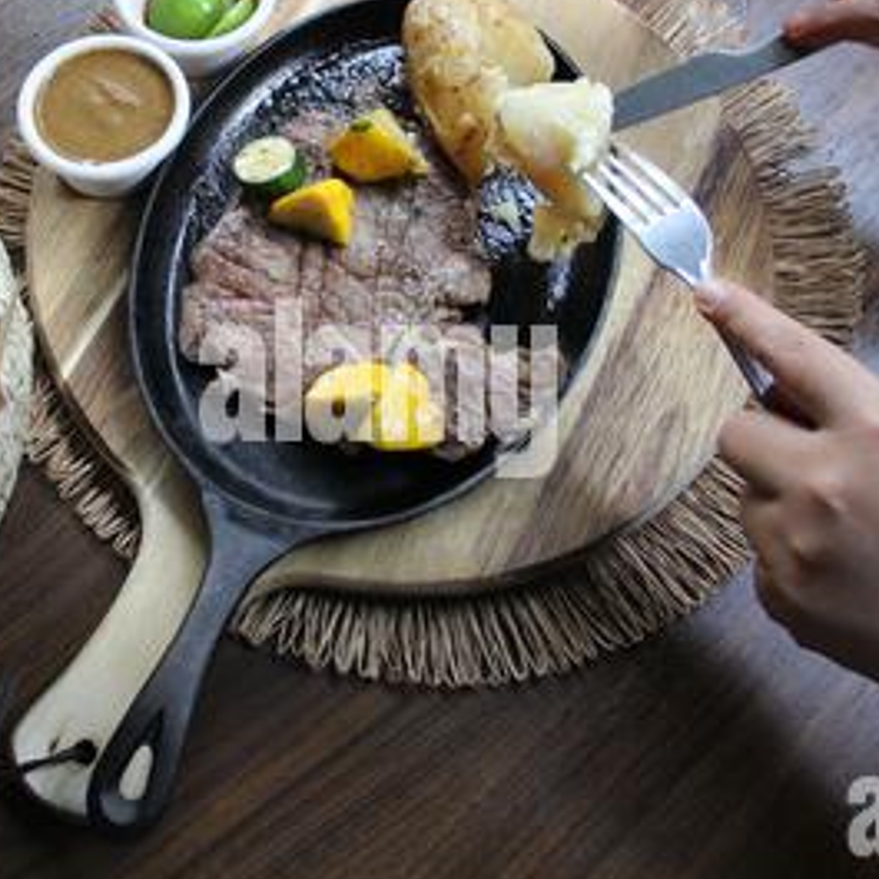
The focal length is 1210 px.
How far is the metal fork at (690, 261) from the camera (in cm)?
48.8
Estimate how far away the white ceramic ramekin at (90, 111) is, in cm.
52.8
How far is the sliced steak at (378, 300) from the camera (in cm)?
52.5
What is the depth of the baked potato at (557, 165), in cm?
49.5
